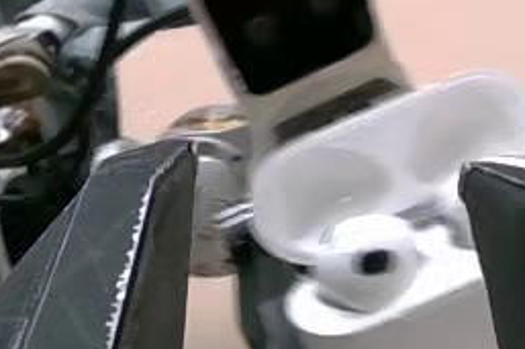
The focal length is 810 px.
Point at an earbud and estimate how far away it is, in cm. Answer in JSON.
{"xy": [370, 260], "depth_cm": 13.1}
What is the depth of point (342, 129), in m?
0.14
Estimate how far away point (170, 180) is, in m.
0.08
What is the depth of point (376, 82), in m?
0.22
